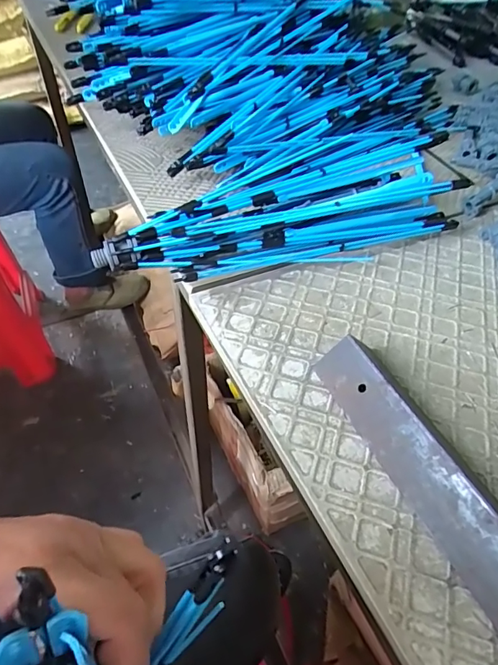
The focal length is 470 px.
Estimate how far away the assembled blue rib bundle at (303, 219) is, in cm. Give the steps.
Endpoints: (92, 263), (470, 181)
Physical size ≈ 33.2 cm
Apparent size = sqrt((470 - 92)^2 + (263 - 181)^2) = 387 px
Depth = focal length * physical size / apparent size = 470 * 33.2 / 387 = 40.3 cm
